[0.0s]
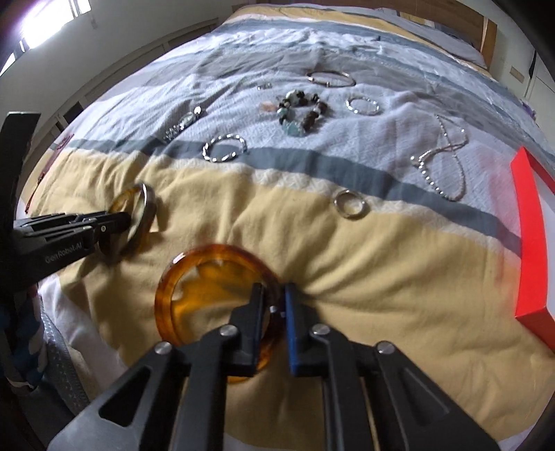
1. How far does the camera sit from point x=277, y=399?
8.0 centimetres
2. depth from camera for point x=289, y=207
13.5 centimetres
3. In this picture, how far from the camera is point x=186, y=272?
11.6 centimetres
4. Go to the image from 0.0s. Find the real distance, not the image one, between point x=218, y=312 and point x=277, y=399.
5.7 centimetres
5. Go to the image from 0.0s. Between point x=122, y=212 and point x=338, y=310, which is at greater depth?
Point x=122, y=212
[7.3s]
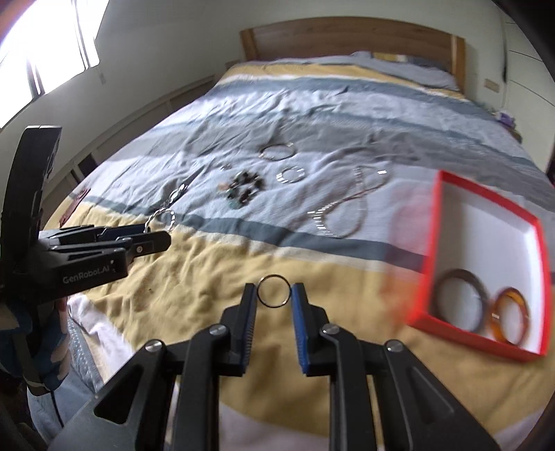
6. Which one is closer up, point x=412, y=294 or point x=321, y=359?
Point x=321, y=359
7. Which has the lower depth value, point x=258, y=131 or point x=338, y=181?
Point x=338, y=181
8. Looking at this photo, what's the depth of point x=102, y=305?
20.6 centimetres
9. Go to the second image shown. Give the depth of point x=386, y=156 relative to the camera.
32.3 centimetres
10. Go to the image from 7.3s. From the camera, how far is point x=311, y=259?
21.4 centimetres
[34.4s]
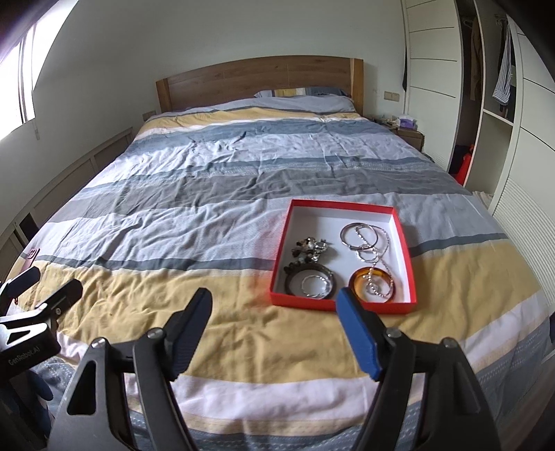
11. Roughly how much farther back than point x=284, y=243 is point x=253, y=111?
93.7 centimetres
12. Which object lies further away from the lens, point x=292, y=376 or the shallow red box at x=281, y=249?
The shallow red box at x=281, y=249
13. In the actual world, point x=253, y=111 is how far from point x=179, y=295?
135.6 centimetres
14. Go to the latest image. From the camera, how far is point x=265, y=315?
27.6 centimetres
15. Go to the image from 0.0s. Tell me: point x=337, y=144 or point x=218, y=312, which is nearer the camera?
Point x=218, y=312
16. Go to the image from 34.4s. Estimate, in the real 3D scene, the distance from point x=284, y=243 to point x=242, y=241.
8.5 centimetres
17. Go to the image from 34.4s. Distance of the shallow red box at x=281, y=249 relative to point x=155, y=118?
165.8 centimetres
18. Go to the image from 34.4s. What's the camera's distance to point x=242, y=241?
38.8 centimetres
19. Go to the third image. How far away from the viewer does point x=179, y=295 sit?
29.7 centimetres
